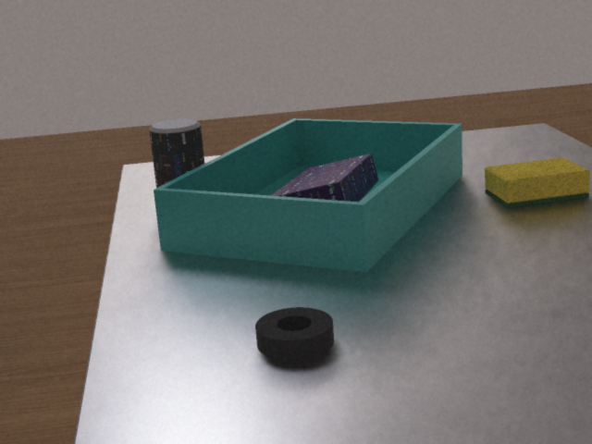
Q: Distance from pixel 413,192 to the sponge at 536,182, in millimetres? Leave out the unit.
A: 164
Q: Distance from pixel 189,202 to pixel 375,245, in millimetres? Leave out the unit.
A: 219
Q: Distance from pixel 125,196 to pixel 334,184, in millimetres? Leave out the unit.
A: 411
